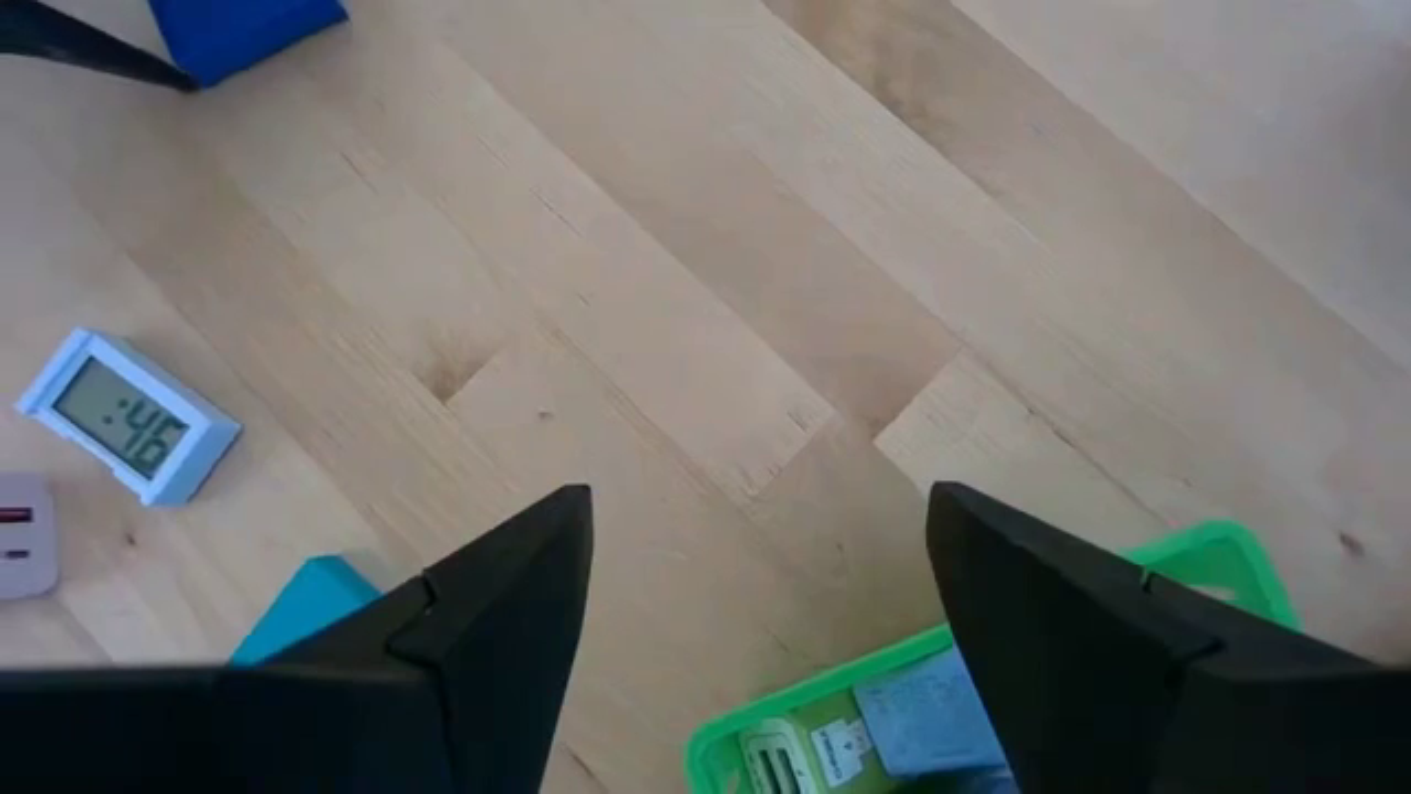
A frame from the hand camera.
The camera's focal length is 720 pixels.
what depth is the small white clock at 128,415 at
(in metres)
0.244 metres
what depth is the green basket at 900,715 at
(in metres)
0.181 metres
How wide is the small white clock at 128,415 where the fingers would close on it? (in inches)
1.4 inches
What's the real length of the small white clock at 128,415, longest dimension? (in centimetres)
6.6 centimetres
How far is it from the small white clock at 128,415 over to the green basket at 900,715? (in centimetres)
26.6 centimetres
